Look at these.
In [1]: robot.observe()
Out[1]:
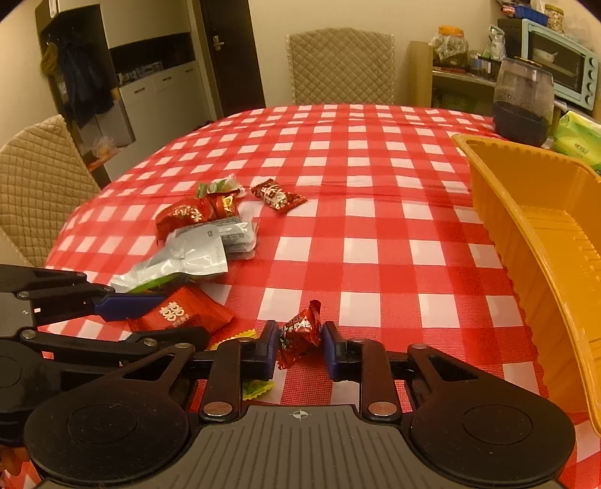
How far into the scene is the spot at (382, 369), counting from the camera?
7.5 cm
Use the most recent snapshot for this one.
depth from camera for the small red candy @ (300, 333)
14.5 cm
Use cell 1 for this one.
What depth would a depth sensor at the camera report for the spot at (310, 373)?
15.4 cm
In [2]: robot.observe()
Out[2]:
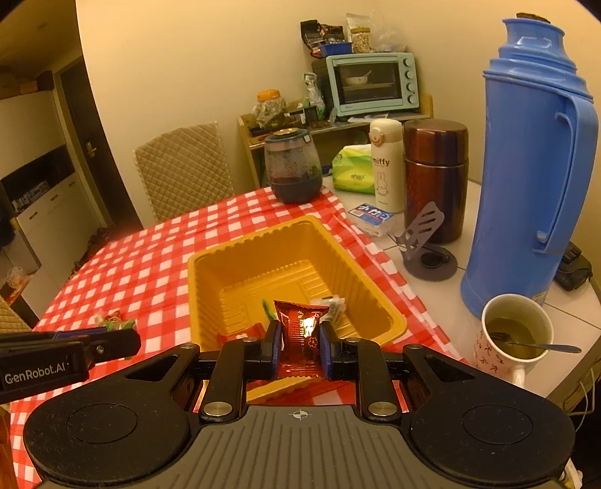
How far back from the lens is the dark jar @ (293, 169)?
58.9 cm
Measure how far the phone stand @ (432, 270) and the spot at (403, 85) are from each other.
112.9 cm
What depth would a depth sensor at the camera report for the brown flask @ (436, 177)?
37.7 cm
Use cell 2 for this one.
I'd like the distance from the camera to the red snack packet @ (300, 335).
13.4 cm
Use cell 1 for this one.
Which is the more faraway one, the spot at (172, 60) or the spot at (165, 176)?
the spot at (172, 60)
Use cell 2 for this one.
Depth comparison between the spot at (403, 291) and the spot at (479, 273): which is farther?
the spot at (403, 291)
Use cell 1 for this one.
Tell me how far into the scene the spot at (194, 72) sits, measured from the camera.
231.0 cm
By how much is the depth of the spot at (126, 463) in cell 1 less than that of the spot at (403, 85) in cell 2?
105.0 cm
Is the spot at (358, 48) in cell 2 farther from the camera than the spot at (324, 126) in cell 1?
yep
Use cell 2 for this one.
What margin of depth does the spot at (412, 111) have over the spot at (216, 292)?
74.6 cm
